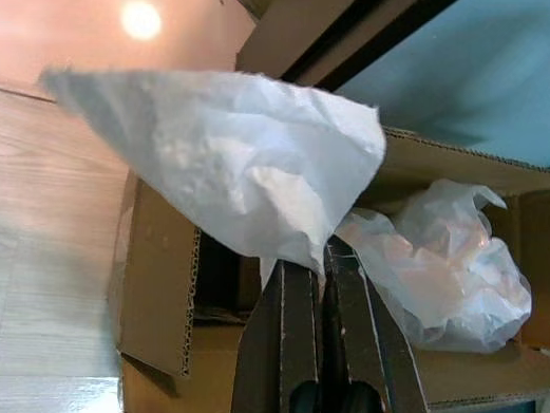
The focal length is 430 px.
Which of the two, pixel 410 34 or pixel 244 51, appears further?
pixel 244 51

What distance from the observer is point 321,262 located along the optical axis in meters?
0.081

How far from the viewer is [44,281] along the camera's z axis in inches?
23.78

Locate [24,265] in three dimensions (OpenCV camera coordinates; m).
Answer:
(-0.347, 0.082, 0.598)

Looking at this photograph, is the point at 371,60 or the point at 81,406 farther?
the point at 81,406

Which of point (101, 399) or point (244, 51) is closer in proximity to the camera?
point (101, 399)

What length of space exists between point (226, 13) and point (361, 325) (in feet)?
2.619

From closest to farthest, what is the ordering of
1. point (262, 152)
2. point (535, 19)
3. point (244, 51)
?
point (262, 152) → point (535, 19) → point (244, 51)

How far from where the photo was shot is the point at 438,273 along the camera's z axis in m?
0.343

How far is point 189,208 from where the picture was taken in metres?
0.086

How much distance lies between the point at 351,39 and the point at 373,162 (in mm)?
329

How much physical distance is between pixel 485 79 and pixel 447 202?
0.119m

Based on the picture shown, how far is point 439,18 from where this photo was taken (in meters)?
0.314

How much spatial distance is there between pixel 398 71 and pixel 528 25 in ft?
0.360

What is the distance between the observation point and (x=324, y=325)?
7.7cm

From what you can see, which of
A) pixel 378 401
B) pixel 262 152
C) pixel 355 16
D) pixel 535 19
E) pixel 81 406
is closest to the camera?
pixel 378 401

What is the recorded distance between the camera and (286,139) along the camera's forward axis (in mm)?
84

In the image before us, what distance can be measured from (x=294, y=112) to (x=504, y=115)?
46.6 cm

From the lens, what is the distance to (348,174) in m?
0.088

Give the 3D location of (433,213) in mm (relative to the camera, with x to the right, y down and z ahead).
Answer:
(152, 7, 410)

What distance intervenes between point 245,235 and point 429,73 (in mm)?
364

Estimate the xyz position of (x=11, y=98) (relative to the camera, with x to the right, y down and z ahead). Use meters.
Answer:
(-0.377, -0.154, 0.614)

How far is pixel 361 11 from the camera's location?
363mm
